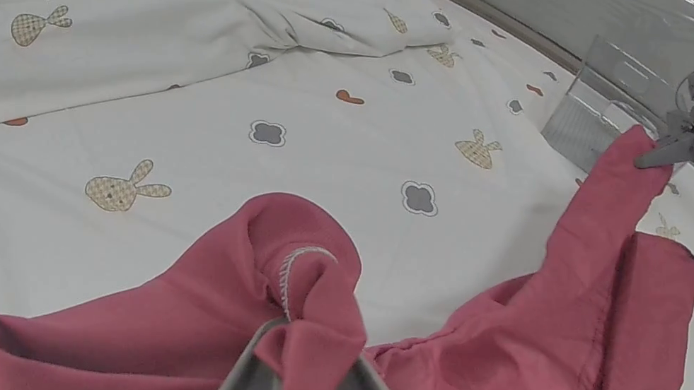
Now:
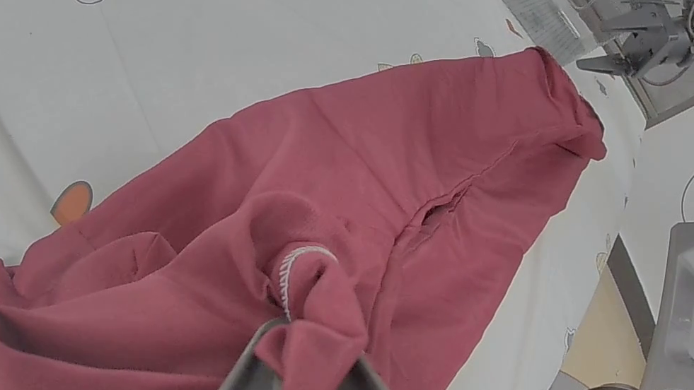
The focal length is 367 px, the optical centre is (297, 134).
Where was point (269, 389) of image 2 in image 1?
on the gripper
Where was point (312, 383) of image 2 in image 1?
on the gripper
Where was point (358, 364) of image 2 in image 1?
on the gripper
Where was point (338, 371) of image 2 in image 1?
on the gripper
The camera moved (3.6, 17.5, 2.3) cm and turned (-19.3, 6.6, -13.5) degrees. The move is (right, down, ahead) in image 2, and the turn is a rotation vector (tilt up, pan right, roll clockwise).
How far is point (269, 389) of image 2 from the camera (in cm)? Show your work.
In image 1: it moves with the camera, so can't triangulate
Depth by eye ≈ 6.6 cm
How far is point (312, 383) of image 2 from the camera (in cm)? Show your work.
In image 1: it moves with the camera, so can't triangulate
Depth by eye ≈ 6.5 cm
